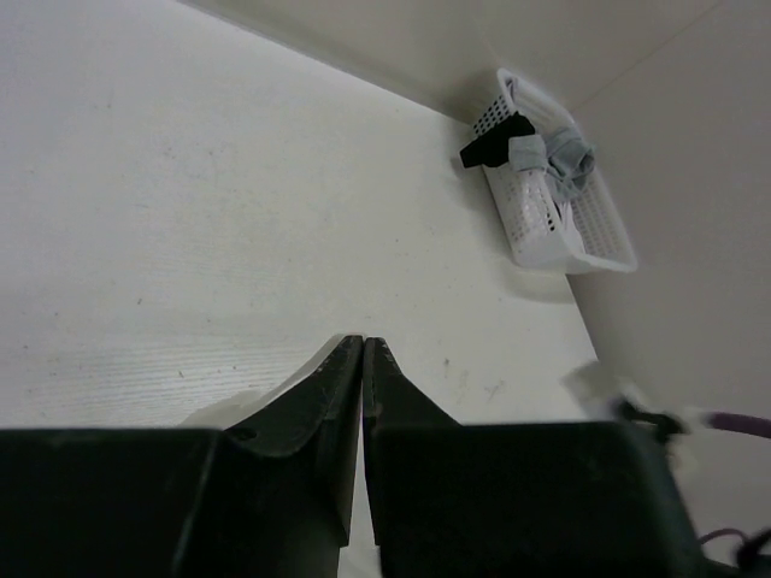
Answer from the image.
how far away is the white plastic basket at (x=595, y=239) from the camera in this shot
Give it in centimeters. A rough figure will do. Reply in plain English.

Estimated at 85cm.

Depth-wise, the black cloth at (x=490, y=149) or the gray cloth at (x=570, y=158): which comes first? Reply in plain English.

Should be the black cloth.

